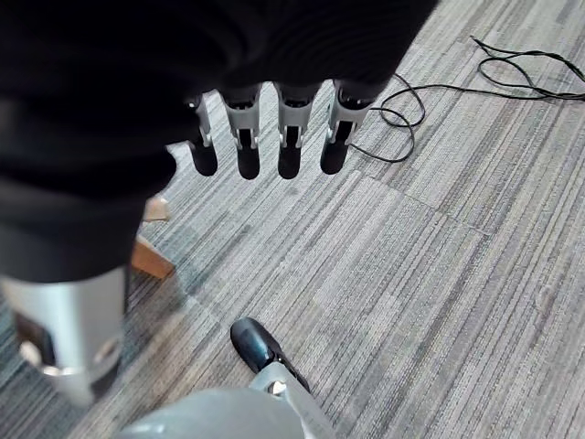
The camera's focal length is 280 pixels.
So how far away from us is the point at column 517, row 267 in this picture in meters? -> 0.520
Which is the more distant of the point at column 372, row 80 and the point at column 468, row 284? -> point at column 468, row 284
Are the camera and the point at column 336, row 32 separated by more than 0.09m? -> No
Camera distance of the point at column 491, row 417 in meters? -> 0.446
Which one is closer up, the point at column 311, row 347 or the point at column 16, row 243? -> point at column 16, row 243
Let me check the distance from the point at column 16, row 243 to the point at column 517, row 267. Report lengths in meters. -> 0.666
